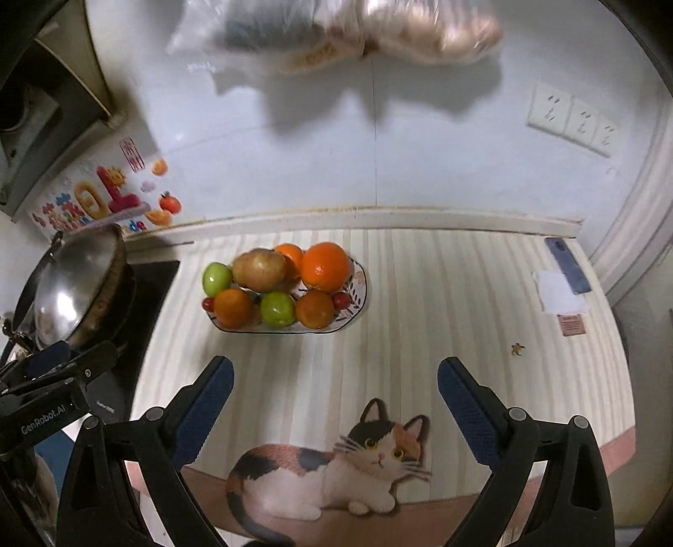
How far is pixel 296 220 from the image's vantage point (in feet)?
1.663

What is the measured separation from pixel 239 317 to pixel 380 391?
0.235m

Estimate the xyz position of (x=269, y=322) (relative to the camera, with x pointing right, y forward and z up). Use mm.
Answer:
(-96, 374, -53)

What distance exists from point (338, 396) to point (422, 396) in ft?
0.381

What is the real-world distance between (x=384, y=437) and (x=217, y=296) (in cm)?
32.2

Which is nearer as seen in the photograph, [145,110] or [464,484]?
[464,484]

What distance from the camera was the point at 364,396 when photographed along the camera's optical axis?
33.4 centimetres

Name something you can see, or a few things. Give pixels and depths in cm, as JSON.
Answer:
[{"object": "striped mat", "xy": [442, 303], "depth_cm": 40.2}]

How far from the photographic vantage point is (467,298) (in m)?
0.401

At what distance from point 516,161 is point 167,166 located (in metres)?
0.665

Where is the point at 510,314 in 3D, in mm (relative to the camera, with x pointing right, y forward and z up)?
(302, 372, -48)

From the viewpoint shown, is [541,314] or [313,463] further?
[541,314]

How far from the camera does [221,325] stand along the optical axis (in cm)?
38.9

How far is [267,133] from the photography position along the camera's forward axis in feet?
1.180

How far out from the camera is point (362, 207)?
0.487 metres

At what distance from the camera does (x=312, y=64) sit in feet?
0.758

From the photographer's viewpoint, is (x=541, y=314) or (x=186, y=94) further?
(x=541, y=314)

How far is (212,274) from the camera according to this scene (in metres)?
0.398
